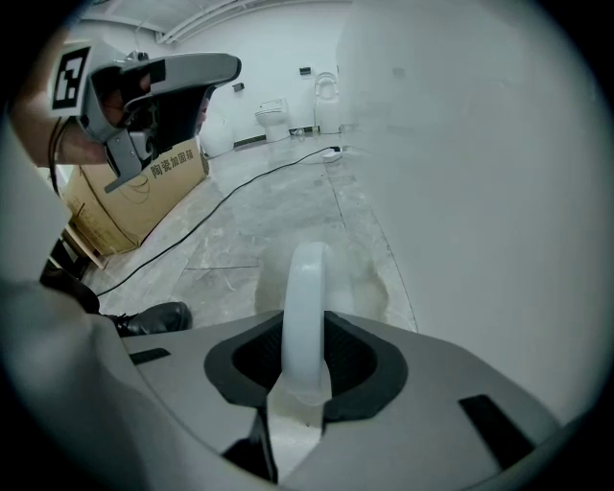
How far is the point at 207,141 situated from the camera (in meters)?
2.01

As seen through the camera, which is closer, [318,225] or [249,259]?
[249,259]

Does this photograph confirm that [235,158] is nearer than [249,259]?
No

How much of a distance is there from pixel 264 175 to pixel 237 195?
21.6 centimetres

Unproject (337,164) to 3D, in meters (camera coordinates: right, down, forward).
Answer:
(0.145, -0.383, 0.679)

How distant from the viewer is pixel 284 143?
5.118 ft

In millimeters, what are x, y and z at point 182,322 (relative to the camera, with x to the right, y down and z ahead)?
(-207, 136, 176)

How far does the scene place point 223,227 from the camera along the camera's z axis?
395 millimetres

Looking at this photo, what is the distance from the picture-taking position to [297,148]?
1.17 meters

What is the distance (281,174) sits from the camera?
0.67 meters

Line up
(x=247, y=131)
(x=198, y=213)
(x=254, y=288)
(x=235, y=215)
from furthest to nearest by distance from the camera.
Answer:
(x=247, y=131) > (x=198, y=213) > (x=235, y=215) > (x=254, y=288)

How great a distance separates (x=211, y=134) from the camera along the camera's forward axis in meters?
1.97

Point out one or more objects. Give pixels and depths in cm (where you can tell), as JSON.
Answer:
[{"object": "bathtub", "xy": [480, 211]}, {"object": "black cable", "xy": [224, 199]}, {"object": "cardboard box", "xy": [133, 197]}, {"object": "floor", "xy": [240, 240], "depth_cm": 34.2}]

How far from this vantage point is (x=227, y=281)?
255 mm

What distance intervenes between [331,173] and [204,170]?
103.3cm

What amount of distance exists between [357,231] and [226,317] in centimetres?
30.5

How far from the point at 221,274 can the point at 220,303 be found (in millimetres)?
67

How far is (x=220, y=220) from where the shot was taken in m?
0.43
